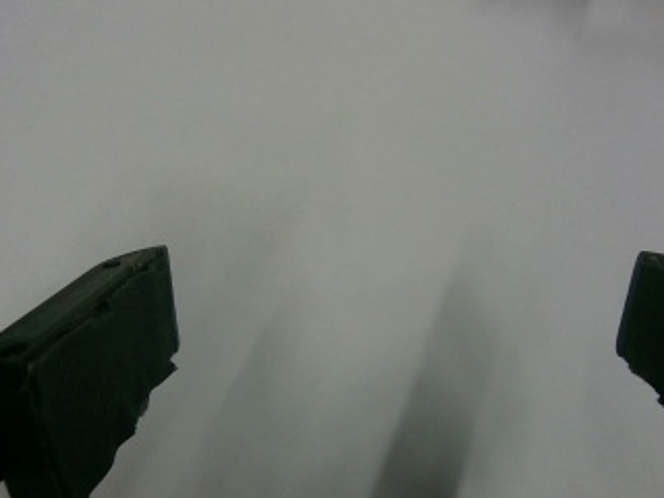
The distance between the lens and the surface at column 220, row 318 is 5.3 inches.
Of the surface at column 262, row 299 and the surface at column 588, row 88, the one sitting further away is the surface at column 588, row 88.
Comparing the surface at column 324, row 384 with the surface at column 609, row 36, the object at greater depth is the surface at column 609, row 36.
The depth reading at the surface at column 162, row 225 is 5.7 inches.
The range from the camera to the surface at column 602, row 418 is 5.4 inches.
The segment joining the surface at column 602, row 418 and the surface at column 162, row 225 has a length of 6.0 inches.
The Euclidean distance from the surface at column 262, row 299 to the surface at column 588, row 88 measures 7.5 inches.
